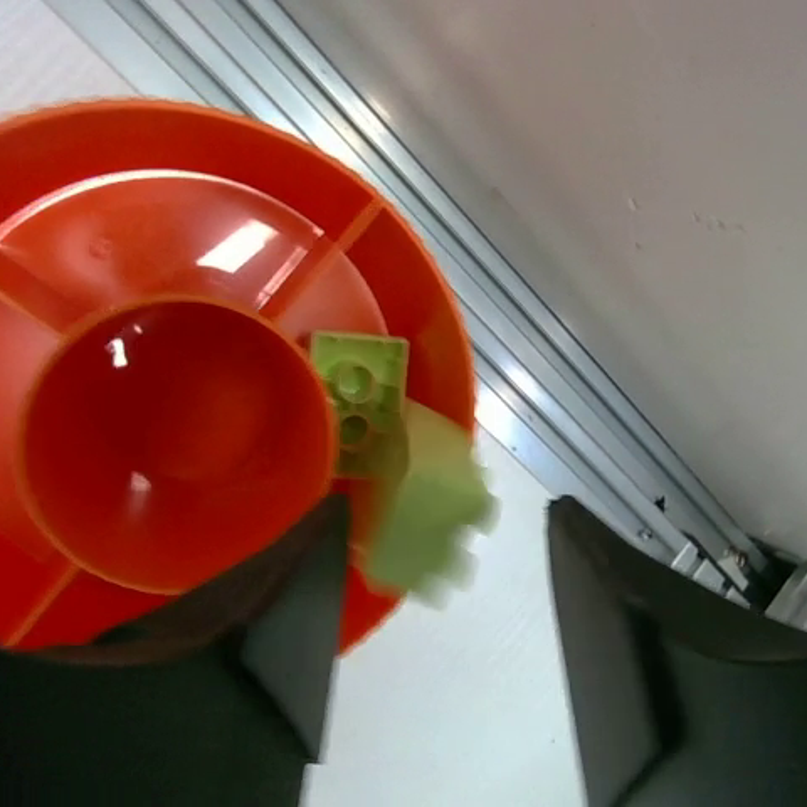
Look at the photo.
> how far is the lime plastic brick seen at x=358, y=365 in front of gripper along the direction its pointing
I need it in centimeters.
6.0cm
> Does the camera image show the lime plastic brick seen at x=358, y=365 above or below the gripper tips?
Above
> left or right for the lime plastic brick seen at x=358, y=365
Left
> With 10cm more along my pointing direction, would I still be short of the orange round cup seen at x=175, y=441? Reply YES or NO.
NO
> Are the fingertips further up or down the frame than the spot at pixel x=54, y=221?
Down
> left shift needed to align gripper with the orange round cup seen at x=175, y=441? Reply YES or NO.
YES
